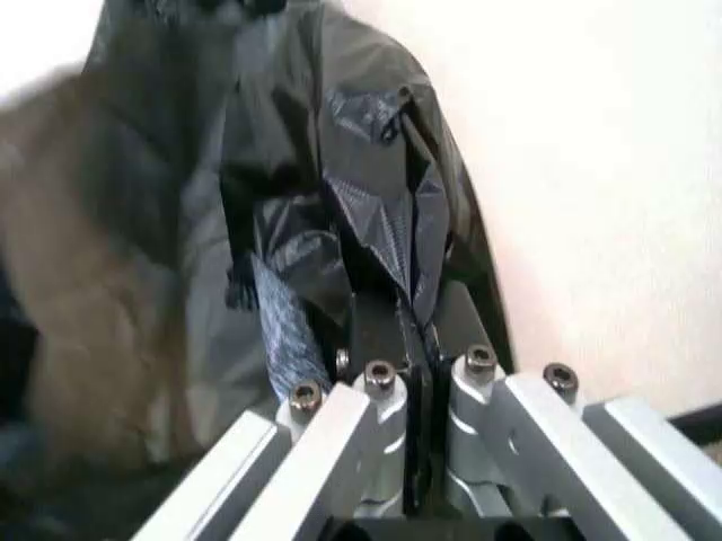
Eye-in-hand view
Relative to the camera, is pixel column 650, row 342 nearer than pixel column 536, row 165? no
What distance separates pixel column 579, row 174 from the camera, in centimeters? 41.2 centimeters
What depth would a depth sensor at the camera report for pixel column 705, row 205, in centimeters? 40.9 centimeters
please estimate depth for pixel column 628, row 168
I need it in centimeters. 40.2 centimeters
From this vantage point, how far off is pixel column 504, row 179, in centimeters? 42.4 centimeters
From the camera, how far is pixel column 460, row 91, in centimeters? 39.2 centimeters
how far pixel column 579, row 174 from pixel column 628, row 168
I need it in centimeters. 5.2 centimeters
